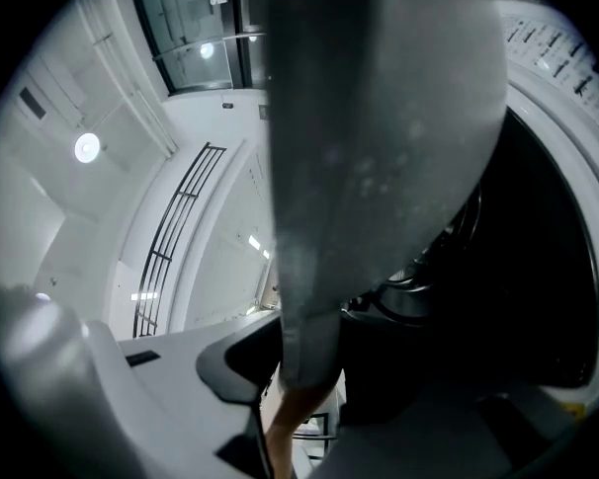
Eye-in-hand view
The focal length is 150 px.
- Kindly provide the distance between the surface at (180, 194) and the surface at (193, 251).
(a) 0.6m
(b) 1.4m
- b
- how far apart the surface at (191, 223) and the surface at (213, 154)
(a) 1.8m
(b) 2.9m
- a
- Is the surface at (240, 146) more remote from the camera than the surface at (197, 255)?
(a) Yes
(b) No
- a
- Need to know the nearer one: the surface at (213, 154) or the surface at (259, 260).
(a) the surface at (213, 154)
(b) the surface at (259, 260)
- a
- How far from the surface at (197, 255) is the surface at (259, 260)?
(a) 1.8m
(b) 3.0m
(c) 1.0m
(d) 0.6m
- b
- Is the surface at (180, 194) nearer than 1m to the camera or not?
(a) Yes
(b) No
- b
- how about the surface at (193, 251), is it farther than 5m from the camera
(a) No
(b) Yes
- a
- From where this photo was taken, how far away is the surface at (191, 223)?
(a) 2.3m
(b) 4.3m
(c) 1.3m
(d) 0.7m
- a
